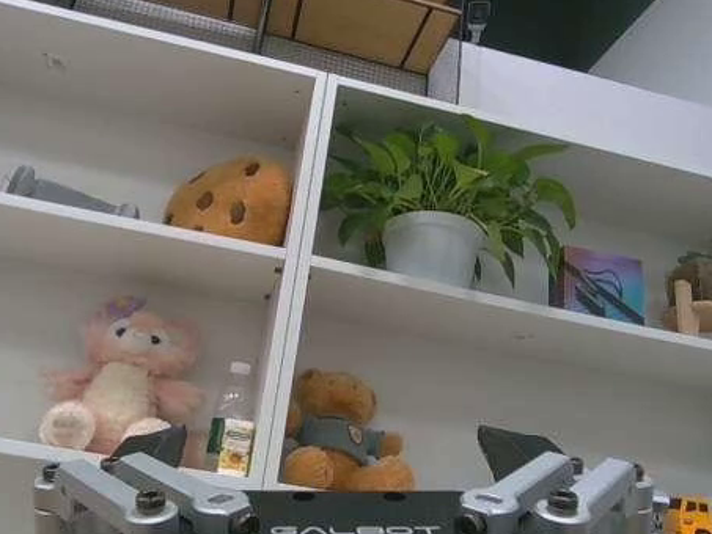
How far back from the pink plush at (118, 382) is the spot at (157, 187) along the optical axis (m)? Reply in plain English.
0.262 m more distance.
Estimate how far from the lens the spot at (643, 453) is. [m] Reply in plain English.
1.247 m.
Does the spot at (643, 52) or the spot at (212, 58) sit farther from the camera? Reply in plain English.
The spot at (643, 52) is deeper.
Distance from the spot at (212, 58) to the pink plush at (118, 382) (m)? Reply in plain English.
It's about 0.561 m.
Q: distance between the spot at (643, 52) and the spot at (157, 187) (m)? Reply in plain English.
Estimated: 2.337 m.
